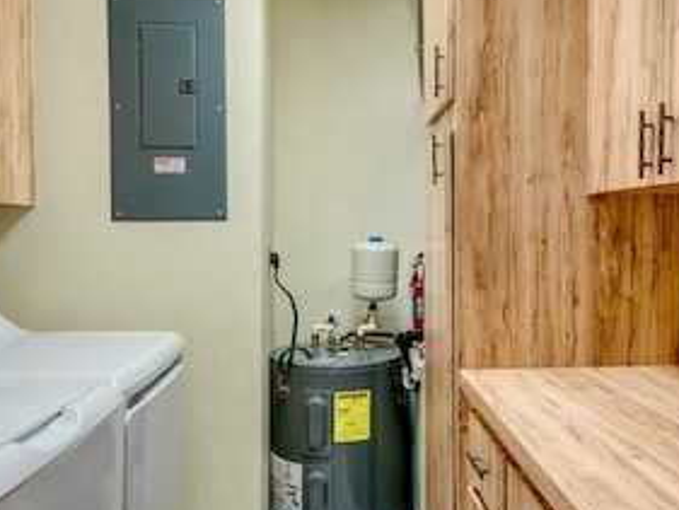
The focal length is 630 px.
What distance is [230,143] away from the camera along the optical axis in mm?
2283

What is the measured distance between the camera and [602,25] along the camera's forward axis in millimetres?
1680

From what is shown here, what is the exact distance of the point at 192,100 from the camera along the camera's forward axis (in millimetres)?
2248

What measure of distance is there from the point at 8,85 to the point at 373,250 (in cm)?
160

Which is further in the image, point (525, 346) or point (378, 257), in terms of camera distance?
point (378, 257)

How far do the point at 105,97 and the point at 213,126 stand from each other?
0.41 metres

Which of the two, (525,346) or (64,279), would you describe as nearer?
(525,346)

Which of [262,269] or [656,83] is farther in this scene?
[262,269]

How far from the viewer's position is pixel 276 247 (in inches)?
116

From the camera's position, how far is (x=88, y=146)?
2.17 meters

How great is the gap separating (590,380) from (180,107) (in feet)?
5.12

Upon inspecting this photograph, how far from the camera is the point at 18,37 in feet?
6.59

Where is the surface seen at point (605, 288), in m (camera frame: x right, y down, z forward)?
(0.64, 0.09, 1.76)

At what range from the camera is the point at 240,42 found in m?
2.29

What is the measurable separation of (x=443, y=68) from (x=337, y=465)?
1.49m

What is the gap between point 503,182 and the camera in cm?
170

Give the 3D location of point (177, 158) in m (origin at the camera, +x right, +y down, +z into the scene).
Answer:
(-0.61, -0.35, 2.23)

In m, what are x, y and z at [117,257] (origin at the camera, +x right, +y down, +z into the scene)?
(-0.83, 0.01, 2.19)

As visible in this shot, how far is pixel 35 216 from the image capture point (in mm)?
2113

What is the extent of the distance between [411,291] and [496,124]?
54.5 inches

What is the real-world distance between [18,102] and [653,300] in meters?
2.00

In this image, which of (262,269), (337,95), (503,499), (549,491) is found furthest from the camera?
(337,95)

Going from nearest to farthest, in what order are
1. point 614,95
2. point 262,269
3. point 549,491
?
point 549,491 < point 614,95 < point 262,269
